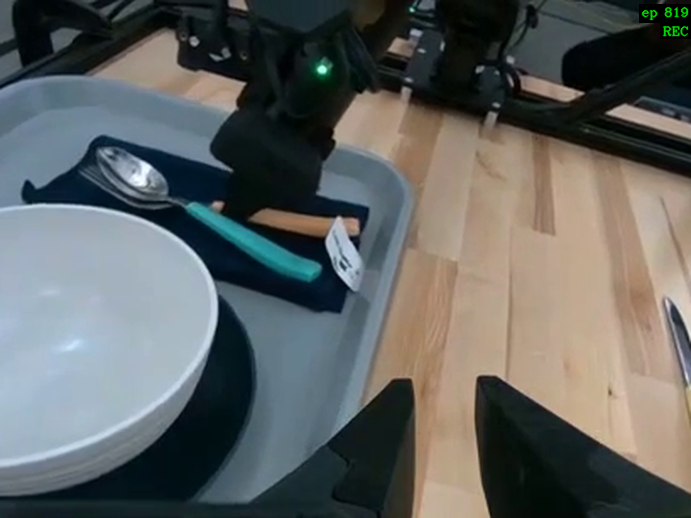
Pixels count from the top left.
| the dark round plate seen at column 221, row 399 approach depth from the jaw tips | 16 centimetres |
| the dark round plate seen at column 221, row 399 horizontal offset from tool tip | left by 10 centimetres |
